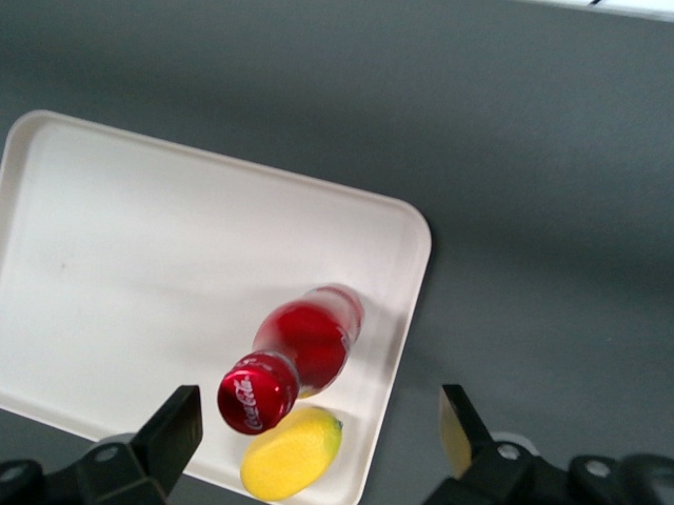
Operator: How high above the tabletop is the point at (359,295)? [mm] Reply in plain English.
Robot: It's 0 millimeters up.
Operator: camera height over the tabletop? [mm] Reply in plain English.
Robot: The camera is at 328 millimeters.
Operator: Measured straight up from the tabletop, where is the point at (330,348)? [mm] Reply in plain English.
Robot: Its height is 118 millimeters.
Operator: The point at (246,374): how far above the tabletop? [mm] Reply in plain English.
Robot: Its height is 181 millimeters.
